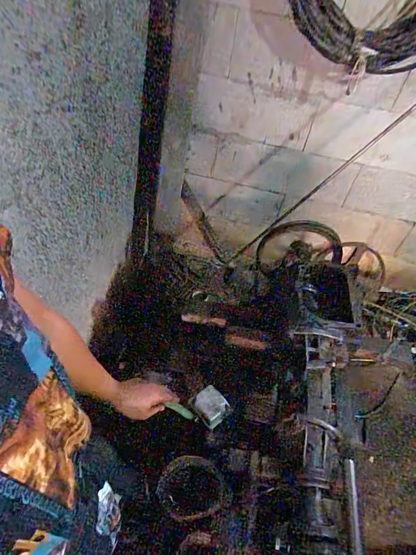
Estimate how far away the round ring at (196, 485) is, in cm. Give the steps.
Opposite edges: (155, 489), (227, 489)
True size ≈ 14.3 cm
Apparent size = 227 − 155 = 72 px
Focal length ≈ 360 px
Depth = focal length × true size / apparent size = 360 × 14.3 / 72 = 71.5 cm
